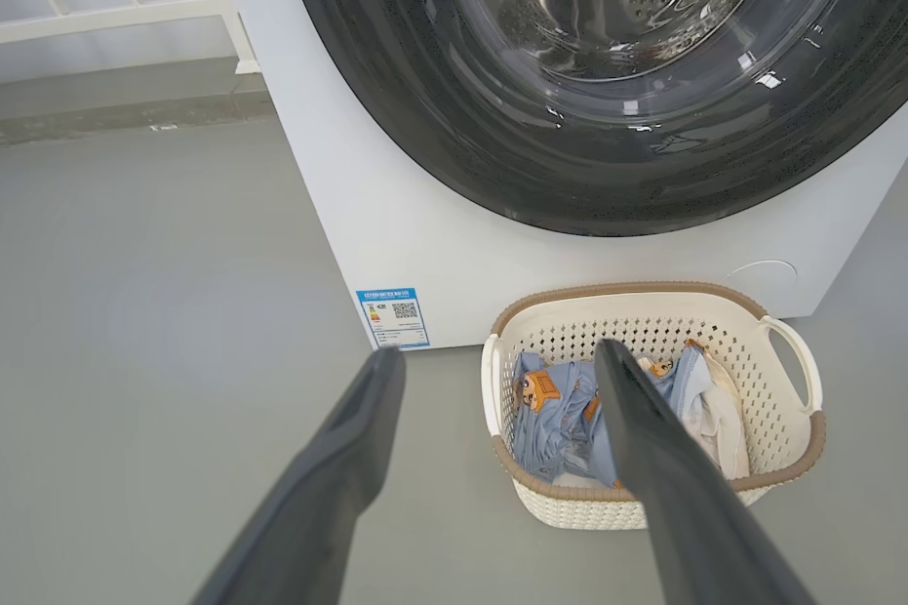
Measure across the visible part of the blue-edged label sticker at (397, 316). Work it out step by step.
True size ≈ 6.3 cm
Endpoints: (369, 324), (420, 311)
Size in the image = sqrt((420 - 369)^2 + (324 - 311)^2) = 53 px
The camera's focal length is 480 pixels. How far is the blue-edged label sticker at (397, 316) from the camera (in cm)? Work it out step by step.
Depth = focal length * true size / size in the image = 480 * 6.3 / 53 = 57.1 cm
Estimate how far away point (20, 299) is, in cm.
69.0
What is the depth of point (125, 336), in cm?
64.0
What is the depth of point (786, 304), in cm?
58.6
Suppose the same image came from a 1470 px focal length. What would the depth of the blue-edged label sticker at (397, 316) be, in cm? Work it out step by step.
Depth = focal length * true size / size in the image = 1470 * 6.3 / 53 = 174.7 cm
